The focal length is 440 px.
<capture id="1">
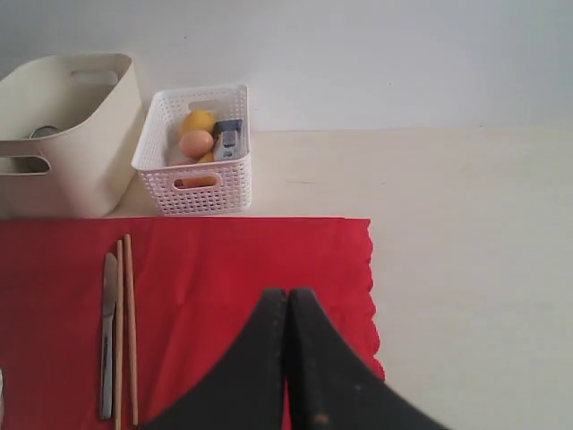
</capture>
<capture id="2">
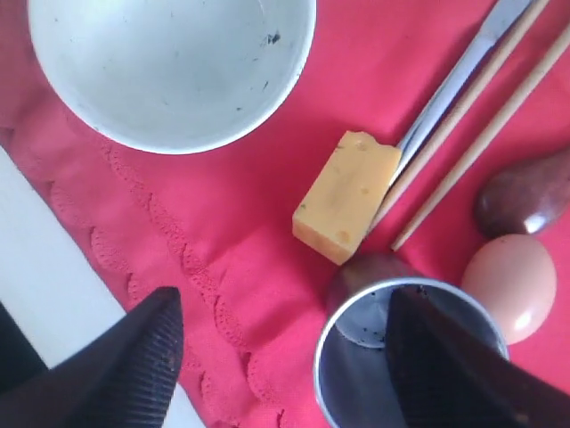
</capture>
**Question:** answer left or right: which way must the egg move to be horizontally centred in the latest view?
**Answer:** left

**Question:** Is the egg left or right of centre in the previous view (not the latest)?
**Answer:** left

